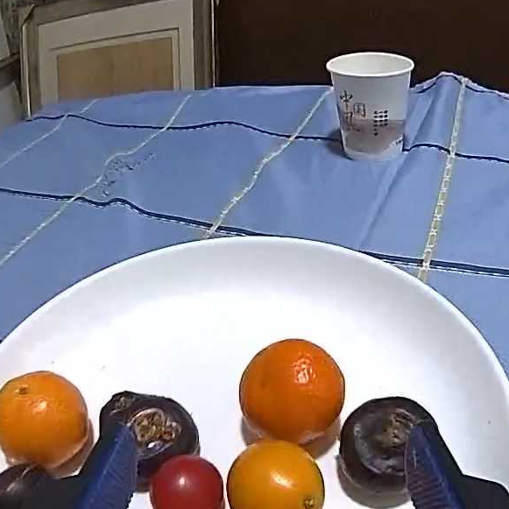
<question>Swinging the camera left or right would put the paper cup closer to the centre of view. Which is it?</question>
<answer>right</answer>
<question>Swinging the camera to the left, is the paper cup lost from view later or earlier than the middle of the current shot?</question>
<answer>earlier</answer>
